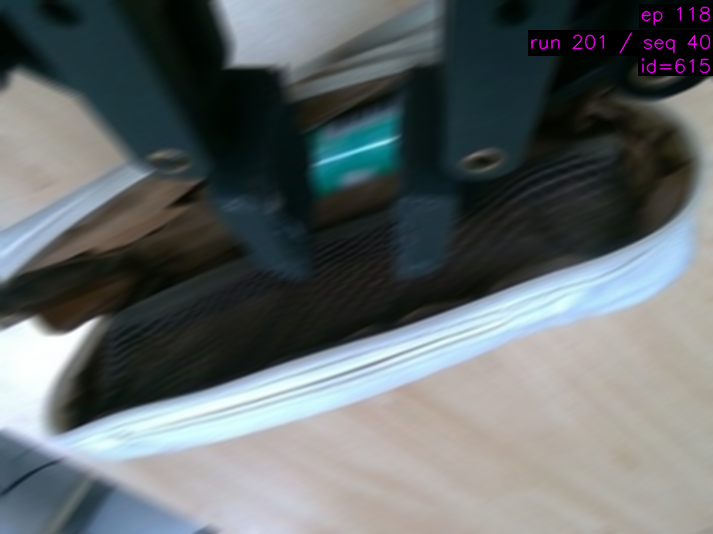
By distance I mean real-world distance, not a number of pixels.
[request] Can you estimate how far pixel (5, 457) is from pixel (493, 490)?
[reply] around 64.9 in
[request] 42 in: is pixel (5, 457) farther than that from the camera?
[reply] yes
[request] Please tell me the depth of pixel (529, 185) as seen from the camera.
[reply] around 4.3 in
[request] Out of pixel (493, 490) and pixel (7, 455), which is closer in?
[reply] pixel (493, 490)
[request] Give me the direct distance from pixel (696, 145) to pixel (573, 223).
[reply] around 1.3 in
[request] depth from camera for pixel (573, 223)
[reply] around 4.7 in
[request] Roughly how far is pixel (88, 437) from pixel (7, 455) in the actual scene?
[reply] around 66.3 in
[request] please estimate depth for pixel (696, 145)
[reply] around 4.3 in
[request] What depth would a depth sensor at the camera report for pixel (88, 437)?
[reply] around 5.7 in
